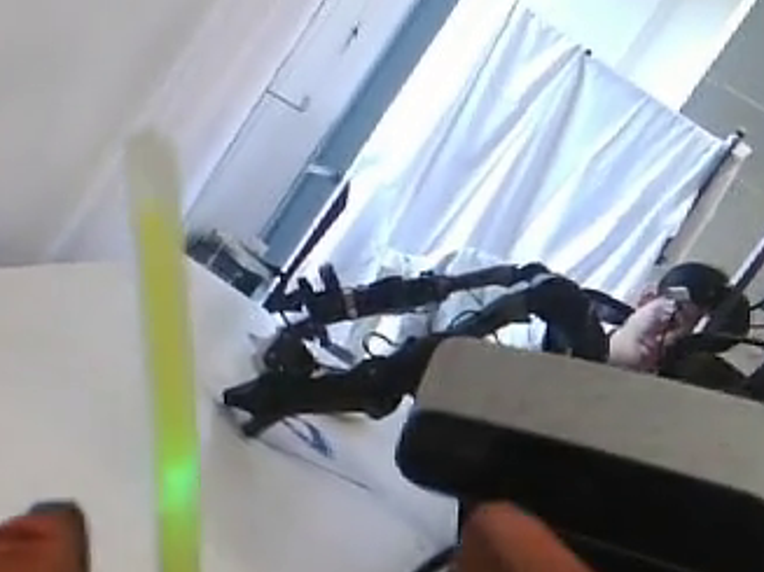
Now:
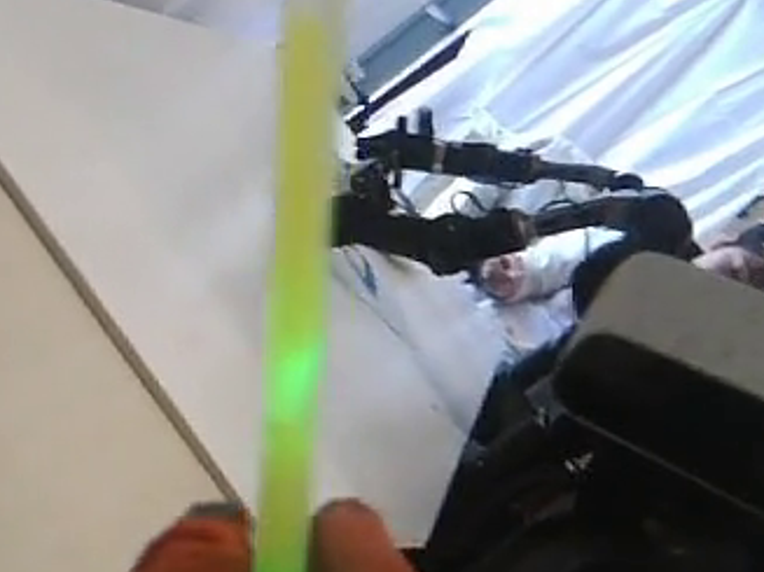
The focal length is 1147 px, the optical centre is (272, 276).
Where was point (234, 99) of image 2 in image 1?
[138, 318]
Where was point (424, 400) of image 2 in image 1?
[408, 544]
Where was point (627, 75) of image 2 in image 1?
[505, 171]
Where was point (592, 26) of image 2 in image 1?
[457, 138]
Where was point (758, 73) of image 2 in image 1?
[620, 131]
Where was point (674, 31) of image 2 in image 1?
[531, 119]
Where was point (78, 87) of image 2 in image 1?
out of view
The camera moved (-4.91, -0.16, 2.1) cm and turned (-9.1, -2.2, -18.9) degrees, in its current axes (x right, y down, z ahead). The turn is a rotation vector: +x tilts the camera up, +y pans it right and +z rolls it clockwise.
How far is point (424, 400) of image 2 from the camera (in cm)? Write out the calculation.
Match in image 1: (408, 544)
Lens distortion: small
With the camera's turn undone = (408, 544) rotated by (9.1, 2.2, 18.9) degrees = (385, 397)
Disparity in x = 385 - 424 = -39 px
Pixels from centre = 385 - 272 = 113 px
Depth = (focal length * move right - pixels from centre * move ahead) / disparity = (1147 * (-4.91) - 113 * 2.1) / (-39) = (-5631.77 - 237.3) / (-39) = -5869.07 / (-39) = 150.5 cm
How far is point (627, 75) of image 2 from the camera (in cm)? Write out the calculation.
Match in image 1: (505, 171)
Lens distortion: small
With the camera's turn undone = (505, 171) rotated by (9.1, 2.2, 18.9) degrees = (609, 77)
Disparity in x = 609 - 627 = -18 px
Pixels from centre = 609 - 272 = 337 px
Depth = (focal length * move right - pixels from centre * move ahead) / disparity = (1147 * (-4.91) - 337 * 2.1) / (-18) = (-5631.77 - 707.7) / (-18) = -6339.47 / (-18) = 352.2 cm
